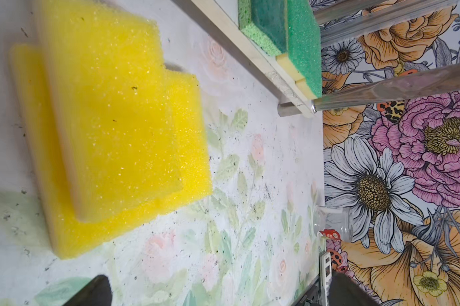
### The yellow sponge at (101,45): how wide? Round it. Answer in a sentence.
Width-wise, the yellow sponge at (101,45) comes in at 7 cm.

